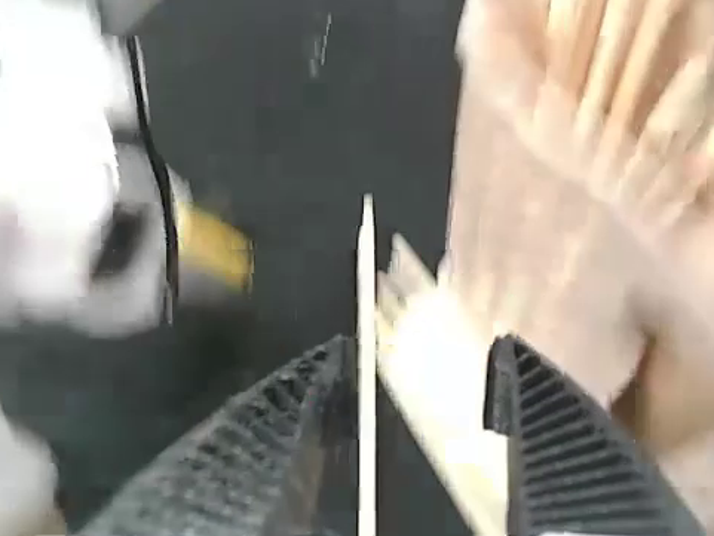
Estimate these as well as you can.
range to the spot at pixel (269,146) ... 328 millimeters
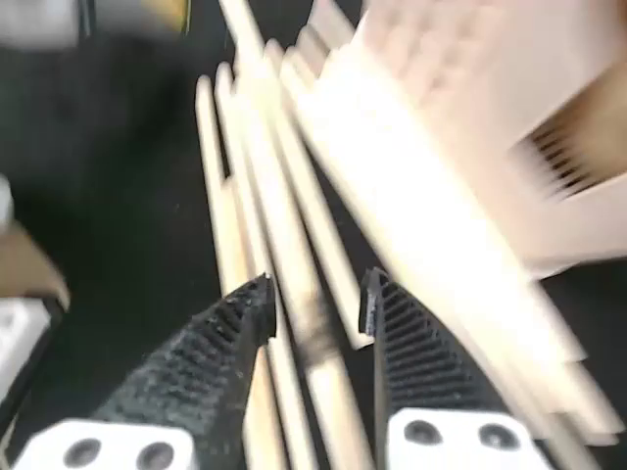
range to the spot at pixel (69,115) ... 203 millimeters
